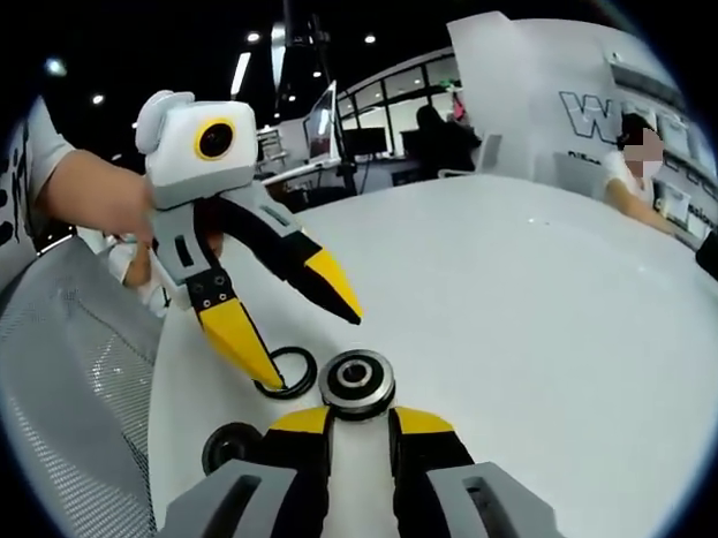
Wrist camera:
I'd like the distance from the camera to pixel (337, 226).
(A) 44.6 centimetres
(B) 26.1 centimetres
(A)
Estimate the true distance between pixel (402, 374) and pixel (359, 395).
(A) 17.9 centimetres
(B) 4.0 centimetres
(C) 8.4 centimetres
(B)
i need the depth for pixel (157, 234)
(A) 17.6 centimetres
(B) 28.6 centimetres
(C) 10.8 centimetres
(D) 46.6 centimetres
(C)
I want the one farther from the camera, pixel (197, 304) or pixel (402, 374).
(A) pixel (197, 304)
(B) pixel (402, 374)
(B)
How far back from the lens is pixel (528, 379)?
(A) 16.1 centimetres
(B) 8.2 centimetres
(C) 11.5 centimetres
(C)
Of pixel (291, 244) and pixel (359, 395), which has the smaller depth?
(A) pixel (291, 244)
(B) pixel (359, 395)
(B)
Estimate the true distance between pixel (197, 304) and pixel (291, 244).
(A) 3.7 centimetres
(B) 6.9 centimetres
(B)
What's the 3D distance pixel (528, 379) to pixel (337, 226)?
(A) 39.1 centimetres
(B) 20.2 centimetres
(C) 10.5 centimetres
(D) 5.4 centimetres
(A)
